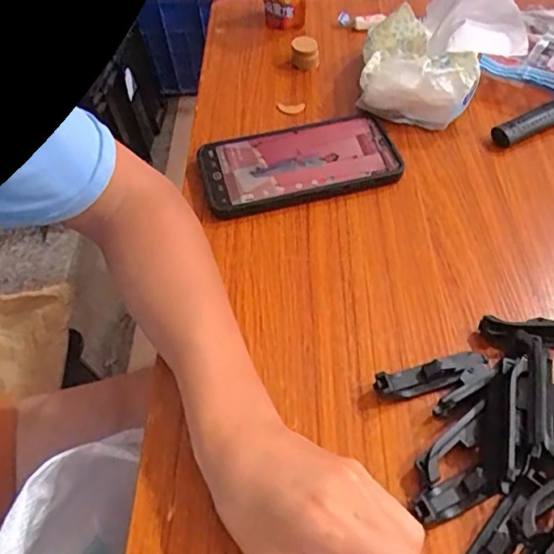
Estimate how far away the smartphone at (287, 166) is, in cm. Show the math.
Edge pixels: (202, 184), (395, 146)
True span across the line of sight ≈ 16.5 cm
Apparent span = sqrt((395 - 202)^2 + (184 - 146)^2) = 197 px
Focal length ≈ 560 px
Depth = focal length * true span / apparent span = 560 * 16.5 / 197 = 46.9 cm
